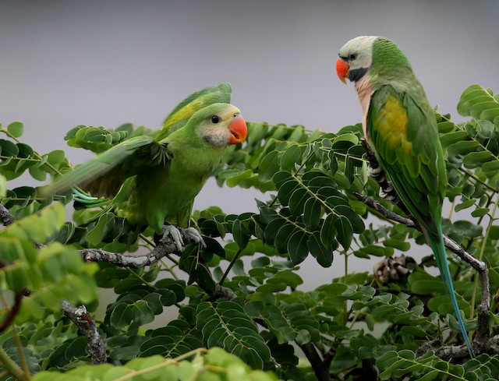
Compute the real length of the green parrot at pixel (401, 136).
13 inches.

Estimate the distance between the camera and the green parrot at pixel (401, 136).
36 inches.

